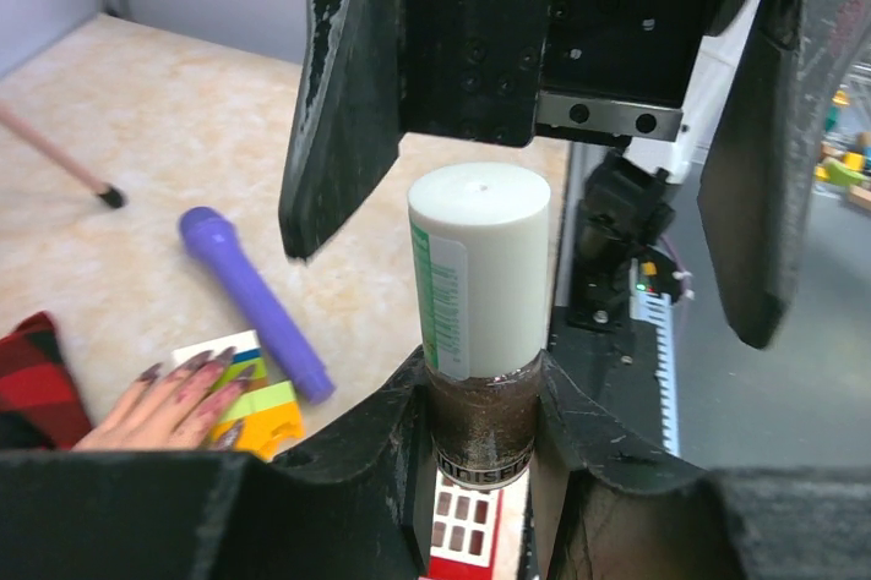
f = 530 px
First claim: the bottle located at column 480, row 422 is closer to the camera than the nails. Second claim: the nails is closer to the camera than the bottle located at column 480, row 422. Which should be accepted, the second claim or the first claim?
the first claim

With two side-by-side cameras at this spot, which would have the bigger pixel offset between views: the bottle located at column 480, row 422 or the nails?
the bottle

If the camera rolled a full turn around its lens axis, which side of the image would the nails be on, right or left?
left

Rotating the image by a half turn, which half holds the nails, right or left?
right

